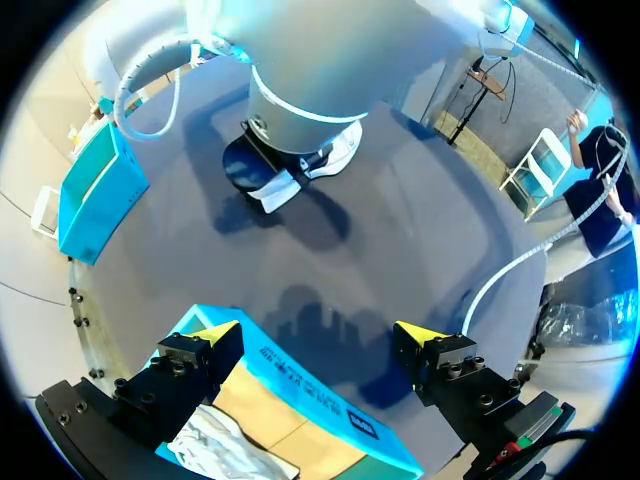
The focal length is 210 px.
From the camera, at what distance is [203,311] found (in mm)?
195

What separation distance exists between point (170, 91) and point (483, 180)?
4.034ft

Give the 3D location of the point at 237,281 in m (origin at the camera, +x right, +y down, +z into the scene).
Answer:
(-0.139, 0.063, 0.342)

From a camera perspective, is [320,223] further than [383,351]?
Yes

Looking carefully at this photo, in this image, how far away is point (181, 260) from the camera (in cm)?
35.0

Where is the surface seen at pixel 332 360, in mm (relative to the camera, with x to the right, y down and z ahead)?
(23, 187, 305)

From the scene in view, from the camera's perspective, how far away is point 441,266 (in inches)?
14.08

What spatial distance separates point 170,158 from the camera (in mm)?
434

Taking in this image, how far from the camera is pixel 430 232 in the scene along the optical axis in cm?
37.9

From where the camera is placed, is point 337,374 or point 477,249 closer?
point 337,374

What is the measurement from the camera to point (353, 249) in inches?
14.35

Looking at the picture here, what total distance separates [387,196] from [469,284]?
252 mm

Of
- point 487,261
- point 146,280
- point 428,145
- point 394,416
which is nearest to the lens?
point 394,416

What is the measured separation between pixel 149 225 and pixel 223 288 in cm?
25.6

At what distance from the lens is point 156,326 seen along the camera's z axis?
306mm

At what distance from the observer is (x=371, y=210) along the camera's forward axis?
0.390 metres

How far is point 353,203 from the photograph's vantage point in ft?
1.289

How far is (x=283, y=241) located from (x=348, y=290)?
139 millimetres

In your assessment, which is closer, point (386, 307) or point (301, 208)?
point (386, 307)

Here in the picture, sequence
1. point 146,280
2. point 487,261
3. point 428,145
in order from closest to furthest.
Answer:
point 146,280 → point 487,261 → point 428,145

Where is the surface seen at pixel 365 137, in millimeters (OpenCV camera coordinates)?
(113, -257, 452)

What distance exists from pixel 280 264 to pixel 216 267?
0.119 metres

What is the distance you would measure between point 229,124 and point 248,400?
630mm
